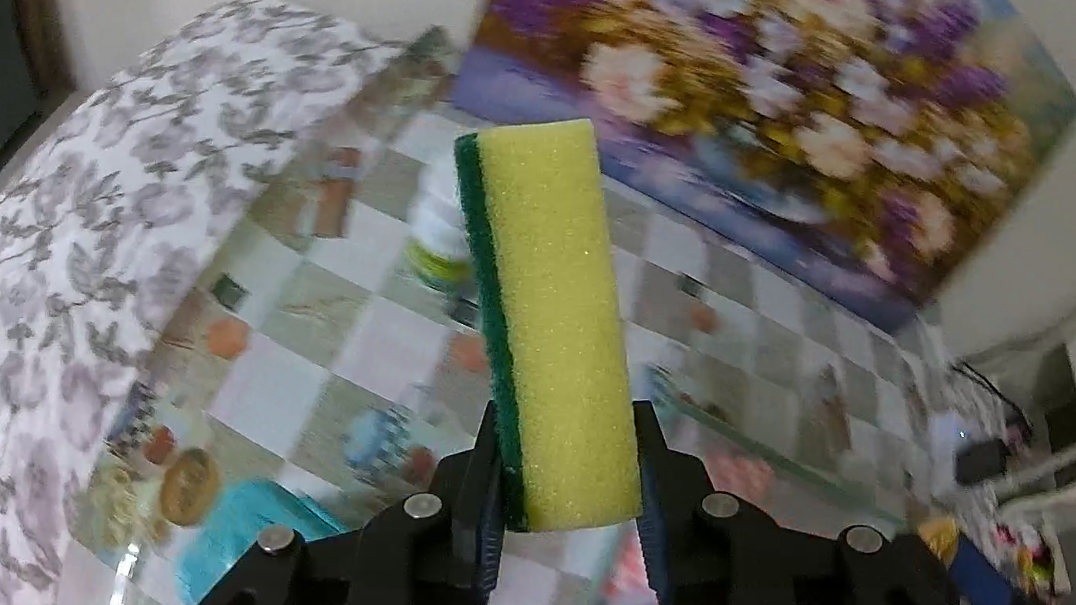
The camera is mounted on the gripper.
Horizontal move in the image needed to bring the grey floral cloth located at (182, 132) to the flower painting: right.
If the robot picked up the yellow-and-green sponge, it would carry it to the flower painting by moving it to the right in the frame.
the flower painting is the destination; in depth from the camera, the yellow-and-green sponge goes farther
the on-screen vertical direction for getting the flower painting to the yellow-and-green sponge is down
Pushing the grey floral cloth located at (182, 132) to the yellow-and-green sponge moves it, in depth from the camera, closer
